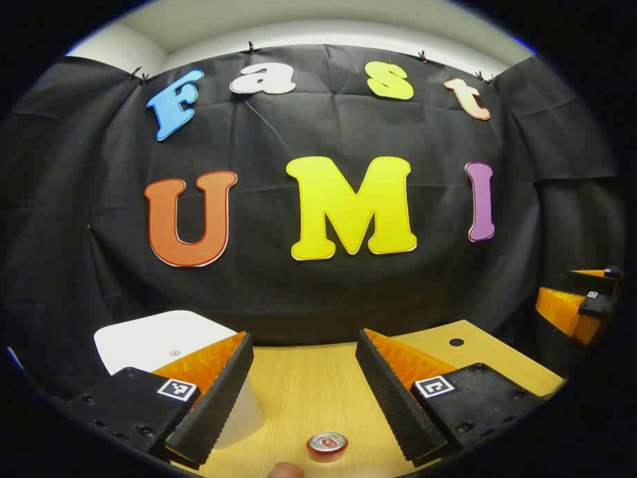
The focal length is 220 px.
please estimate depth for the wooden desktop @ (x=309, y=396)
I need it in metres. about 0.383m
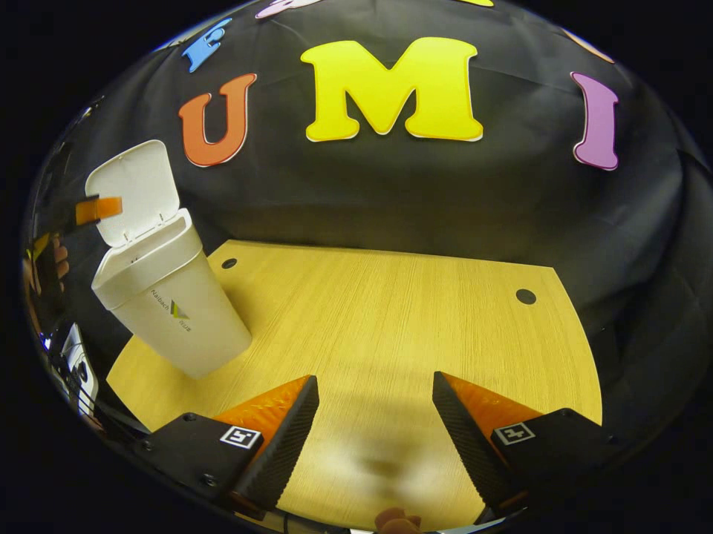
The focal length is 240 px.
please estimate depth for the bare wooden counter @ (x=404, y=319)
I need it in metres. about 0.445m
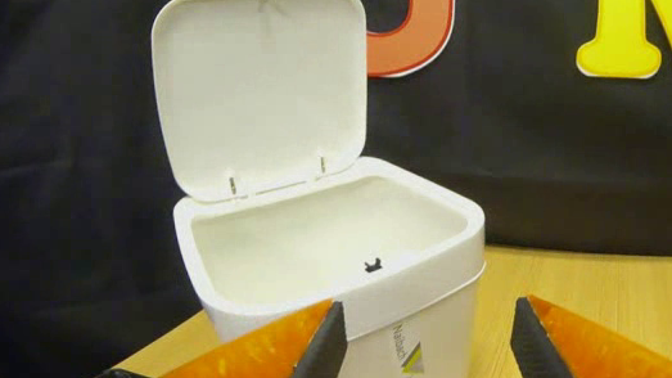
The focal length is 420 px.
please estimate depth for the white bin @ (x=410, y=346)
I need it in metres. about 0.256m
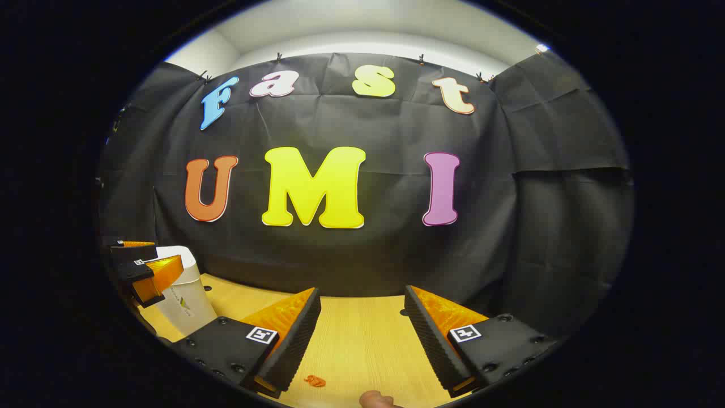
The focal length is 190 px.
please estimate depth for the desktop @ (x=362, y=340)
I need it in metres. about 0.398m
